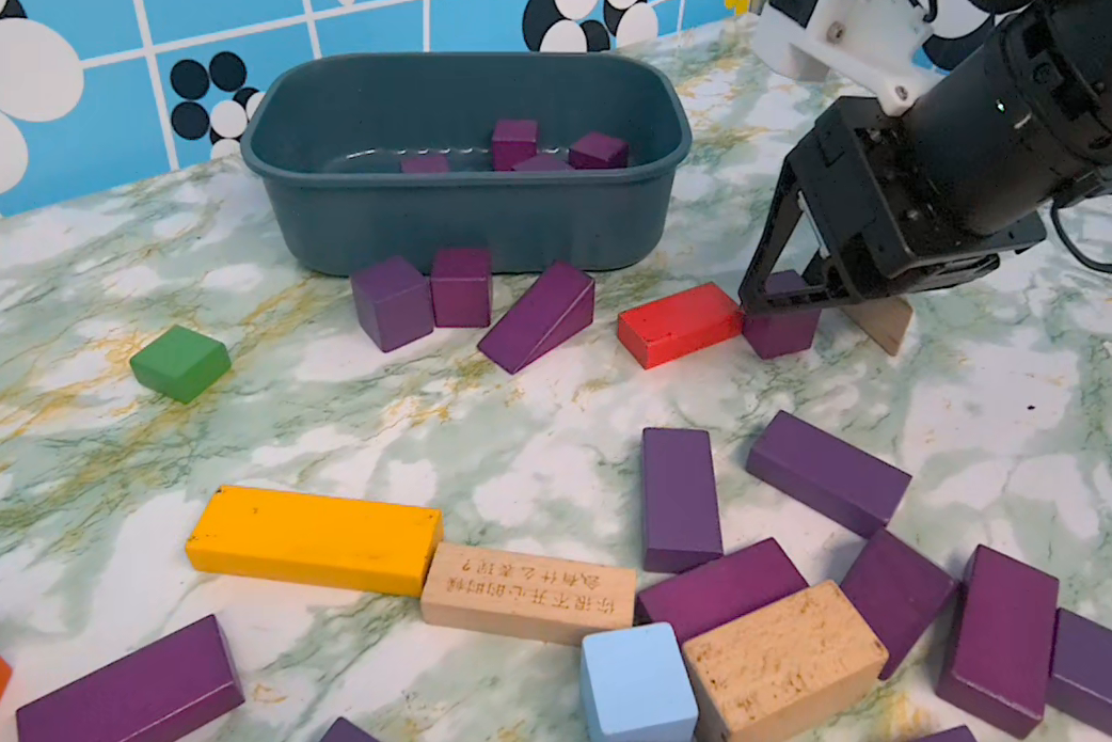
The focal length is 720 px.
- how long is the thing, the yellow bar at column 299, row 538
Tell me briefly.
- Roughly 3.6 in.
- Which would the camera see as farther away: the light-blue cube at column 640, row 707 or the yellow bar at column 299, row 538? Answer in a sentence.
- The yellow bar is the more distant one.
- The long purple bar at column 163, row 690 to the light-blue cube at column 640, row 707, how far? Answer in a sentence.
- I'd say 6.0 in.
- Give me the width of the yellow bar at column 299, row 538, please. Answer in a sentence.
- I'd estimate 1.3 in.
